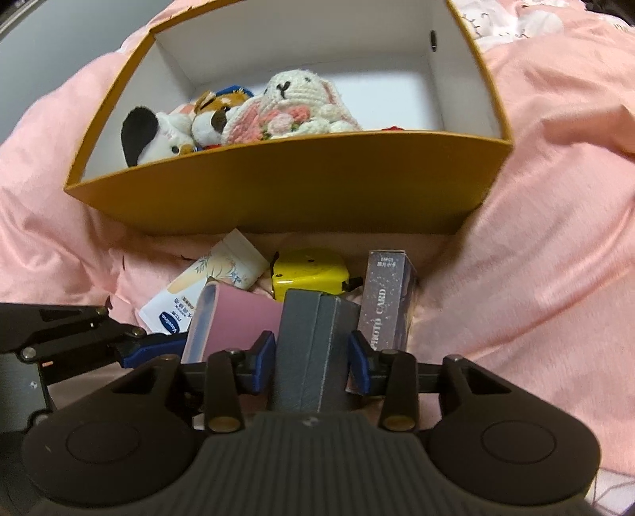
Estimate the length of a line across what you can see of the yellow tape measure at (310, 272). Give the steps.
Real span ~ 5.6 cm
Opposite edges: (271, 277), (347, 269)
Span in pixels = sqrt((347 - 271)**2 + (277 - 269)**2) = 76 px
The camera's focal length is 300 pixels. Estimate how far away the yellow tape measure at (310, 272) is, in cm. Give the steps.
Depth = focal length * real span / span in pixels = 300 * 5.6 / 76 = 22.1 cm
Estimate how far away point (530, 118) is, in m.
0.133
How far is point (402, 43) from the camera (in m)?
0.239
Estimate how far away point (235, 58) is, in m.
0.278
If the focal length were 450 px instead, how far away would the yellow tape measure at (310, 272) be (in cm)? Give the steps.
Depth = focal length * real span / span in pixels = 450 * 5.6 / 76 = 33.2 cm
